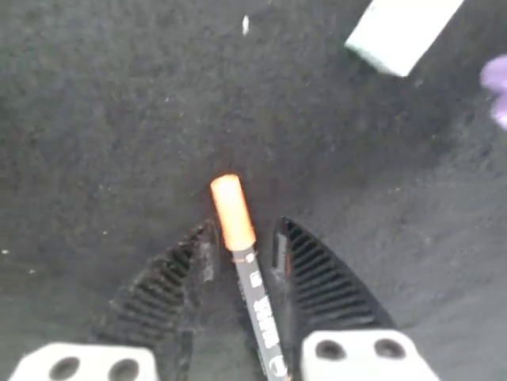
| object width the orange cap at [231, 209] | 1.1 cm |
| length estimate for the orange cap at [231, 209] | 2.8 cm |
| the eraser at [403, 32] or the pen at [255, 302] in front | the eraser |
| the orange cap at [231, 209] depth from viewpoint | 12.5 cm |
